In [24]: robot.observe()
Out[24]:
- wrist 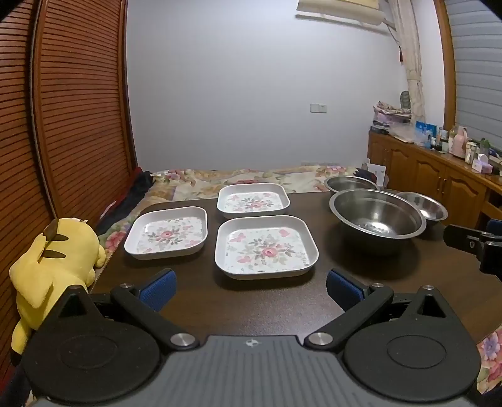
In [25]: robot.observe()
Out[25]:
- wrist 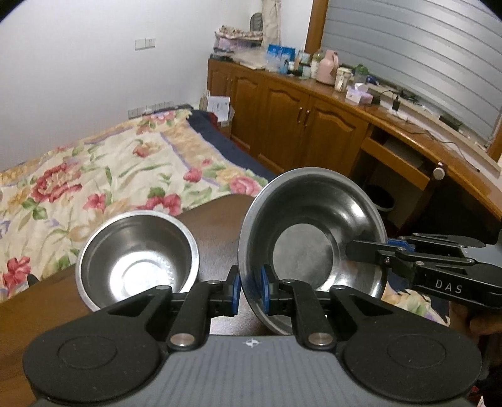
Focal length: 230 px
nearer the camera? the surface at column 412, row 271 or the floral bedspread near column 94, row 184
The surface at column 412, row 271.

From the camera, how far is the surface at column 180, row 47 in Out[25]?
1.53 m.

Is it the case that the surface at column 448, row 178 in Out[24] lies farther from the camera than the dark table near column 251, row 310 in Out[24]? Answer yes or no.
Yes.

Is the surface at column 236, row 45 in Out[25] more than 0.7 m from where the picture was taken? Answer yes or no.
Yes.

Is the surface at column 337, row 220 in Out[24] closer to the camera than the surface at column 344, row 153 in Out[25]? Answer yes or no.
Yes.

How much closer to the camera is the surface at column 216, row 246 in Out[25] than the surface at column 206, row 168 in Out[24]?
2.07 m.

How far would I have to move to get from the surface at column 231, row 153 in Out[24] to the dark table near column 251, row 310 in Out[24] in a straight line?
2.18 m.

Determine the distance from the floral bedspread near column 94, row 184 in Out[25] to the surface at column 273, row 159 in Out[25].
1.22 m.

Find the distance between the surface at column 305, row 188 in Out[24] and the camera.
1.34 m.

